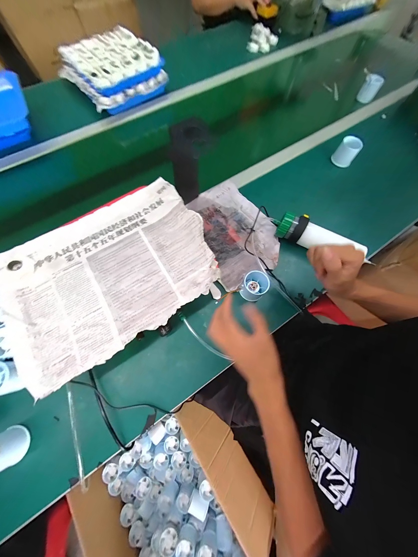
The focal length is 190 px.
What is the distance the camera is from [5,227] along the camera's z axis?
0.48 meters

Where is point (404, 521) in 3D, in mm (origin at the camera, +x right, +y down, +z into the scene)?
(219, 272, 208)

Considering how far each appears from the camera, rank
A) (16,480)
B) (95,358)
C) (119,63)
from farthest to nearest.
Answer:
(119,63)
(16,480)
(95,358)

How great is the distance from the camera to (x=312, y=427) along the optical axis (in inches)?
9.92

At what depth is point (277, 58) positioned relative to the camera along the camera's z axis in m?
0.75

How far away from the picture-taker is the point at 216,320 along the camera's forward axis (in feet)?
0.98

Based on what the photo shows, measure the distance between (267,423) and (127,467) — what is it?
0.68 meters

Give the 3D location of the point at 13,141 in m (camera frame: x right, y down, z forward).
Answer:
(-0.594, -0.416, 0.566)

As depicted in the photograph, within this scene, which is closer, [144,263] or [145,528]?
[144,263]

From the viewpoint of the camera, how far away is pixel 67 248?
35.5 cm

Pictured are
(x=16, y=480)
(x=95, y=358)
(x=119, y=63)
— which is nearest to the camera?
(x=95, y=358)

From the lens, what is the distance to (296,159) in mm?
562

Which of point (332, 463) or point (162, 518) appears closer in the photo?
point (332, 463)

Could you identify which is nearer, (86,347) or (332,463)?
(332,463)

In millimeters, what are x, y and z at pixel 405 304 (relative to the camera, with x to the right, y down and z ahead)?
(328, 44, 311)

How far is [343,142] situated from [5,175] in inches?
41.05

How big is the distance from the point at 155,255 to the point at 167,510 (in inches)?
34.65

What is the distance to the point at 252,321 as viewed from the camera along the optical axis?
11.68 inches

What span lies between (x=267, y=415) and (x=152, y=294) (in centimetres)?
26.1

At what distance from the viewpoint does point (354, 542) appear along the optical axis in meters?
0.20

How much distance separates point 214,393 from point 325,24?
150.4 centimetres

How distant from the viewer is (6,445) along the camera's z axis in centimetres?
29.8

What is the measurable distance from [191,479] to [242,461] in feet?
0.65
